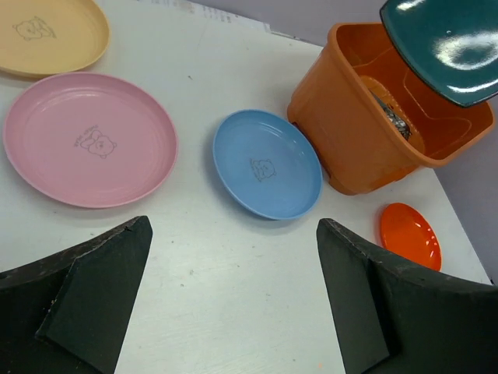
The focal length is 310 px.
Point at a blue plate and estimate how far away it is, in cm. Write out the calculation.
Position in the image: (267, 163)
Edge pixels: (223, 121), (310, 208)
Size in the image = √((310 − 223)² + (208 − 121)²) = 123 px
True size ≈ 19.7 cm
Distance = focal length × true size ÷ size in the image = 310 × 19.7 ÷ 123 = 49.7 cm
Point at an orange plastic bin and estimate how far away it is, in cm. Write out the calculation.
Position in the image: (363, 153)
Edge pixels: (309, 70), (439, 166)
Size in the image = √((439 − 309)² + (166 − 70)²) = 162 px
True size ≈ 24.8 cm
Distance = focal length × true size ÷ size in the image = 310 × 24.8 ÷ 162 = 47.5 cm
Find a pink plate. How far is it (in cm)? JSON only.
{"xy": [89, 138], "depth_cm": 40.2}
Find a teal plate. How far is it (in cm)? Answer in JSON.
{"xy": [445, 39], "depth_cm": 39.8}
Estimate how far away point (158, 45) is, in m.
0.528
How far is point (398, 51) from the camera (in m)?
0.393
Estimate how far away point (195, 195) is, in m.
0.435
